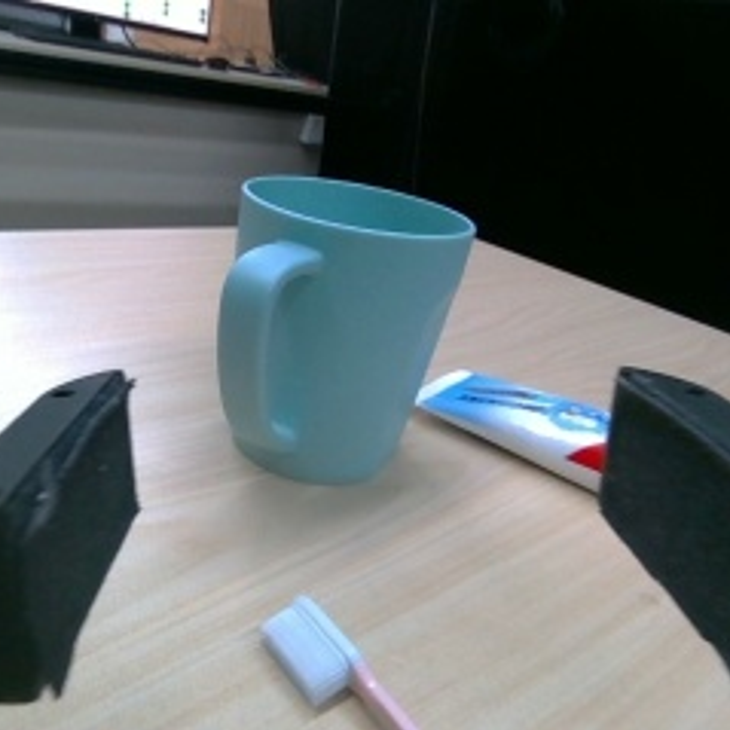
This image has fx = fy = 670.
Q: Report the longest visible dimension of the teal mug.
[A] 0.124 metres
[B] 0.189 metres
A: A
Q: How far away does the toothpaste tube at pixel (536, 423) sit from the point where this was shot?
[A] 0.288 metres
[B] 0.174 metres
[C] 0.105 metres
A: A
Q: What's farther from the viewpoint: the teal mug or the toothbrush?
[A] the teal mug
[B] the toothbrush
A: A
